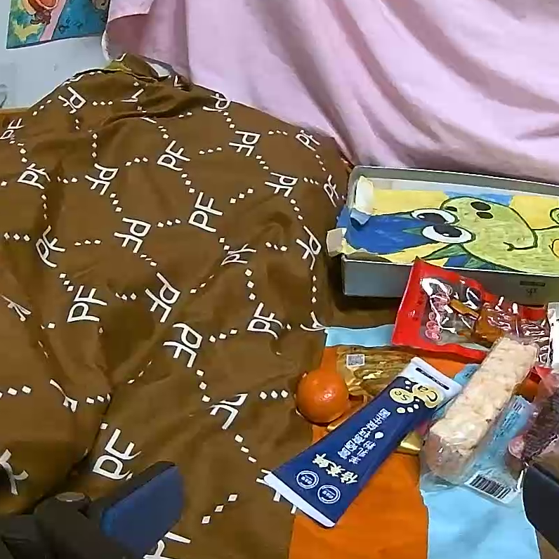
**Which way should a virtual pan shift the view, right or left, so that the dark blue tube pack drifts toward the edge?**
left

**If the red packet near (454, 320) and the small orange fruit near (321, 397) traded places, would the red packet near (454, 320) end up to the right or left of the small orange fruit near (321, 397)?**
left

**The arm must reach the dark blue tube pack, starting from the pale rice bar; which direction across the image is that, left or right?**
left

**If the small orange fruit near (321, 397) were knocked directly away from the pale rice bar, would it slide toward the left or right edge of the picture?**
left

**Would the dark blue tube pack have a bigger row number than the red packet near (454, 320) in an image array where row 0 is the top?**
yes

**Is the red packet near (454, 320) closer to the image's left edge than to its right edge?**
no

